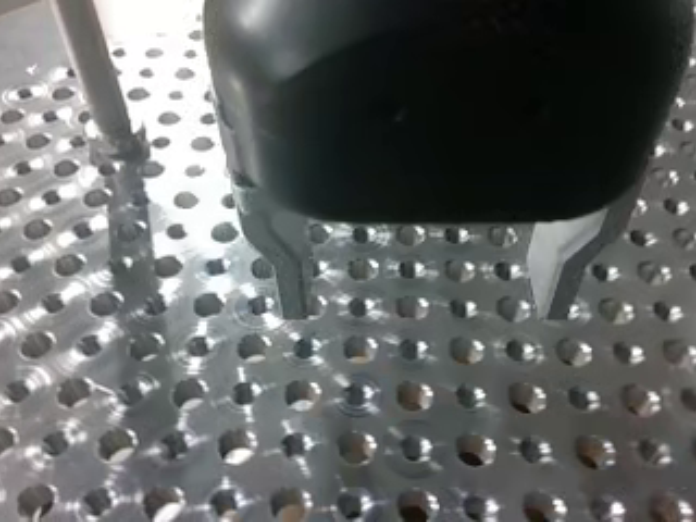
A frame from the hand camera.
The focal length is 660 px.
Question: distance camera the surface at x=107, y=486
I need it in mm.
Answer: Its depth is about 152 mm.

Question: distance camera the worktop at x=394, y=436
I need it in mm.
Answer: Its depth is about 158 mm.

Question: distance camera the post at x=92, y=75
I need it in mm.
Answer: Its depth is about 208 mm.

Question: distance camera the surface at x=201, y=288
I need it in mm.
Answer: Its depth is about 191 mm.

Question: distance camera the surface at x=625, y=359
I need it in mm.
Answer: Its depth is about 171 mm.

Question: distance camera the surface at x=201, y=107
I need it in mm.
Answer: Its depth is about 248 mm.

